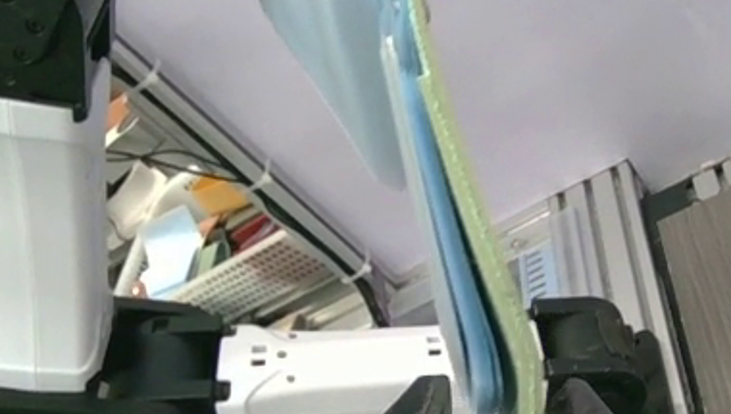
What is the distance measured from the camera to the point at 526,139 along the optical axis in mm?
793

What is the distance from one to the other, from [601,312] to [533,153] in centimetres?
30.9

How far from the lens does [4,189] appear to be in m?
0.39

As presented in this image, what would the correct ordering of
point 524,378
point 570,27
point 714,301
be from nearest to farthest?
point 524,378, point 714,301, point 570,27

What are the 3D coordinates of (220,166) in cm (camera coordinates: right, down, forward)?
(-12.7, -3.4, 79.8)

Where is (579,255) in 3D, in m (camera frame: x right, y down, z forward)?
(0.199, 0.044, 0.752)

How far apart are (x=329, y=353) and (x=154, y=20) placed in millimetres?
364

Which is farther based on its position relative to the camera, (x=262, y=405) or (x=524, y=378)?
(x=262, y=405)

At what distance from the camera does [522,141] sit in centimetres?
79.3

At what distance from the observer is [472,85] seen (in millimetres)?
757

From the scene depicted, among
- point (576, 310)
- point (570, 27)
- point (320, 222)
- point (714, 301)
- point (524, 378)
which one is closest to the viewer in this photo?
point (524, 378)

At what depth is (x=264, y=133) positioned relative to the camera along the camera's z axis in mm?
802

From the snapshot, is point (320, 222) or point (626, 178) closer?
point (626, 178)

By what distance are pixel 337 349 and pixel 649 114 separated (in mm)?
416

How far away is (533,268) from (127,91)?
0.39m

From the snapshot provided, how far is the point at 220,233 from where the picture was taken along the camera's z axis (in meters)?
1.10

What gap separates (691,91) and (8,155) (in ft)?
1.89

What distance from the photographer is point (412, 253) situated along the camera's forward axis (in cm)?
88.9

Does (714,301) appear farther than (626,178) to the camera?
No

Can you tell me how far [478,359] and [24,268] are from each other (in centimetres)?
34.0

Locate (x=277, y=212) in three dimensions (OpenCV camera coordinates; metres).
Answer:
(-0.079, 0.007, 0.829)

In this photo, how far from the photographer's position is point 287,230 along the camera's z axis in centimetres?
84.1

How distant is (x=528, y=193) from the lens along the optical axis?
2.743ft
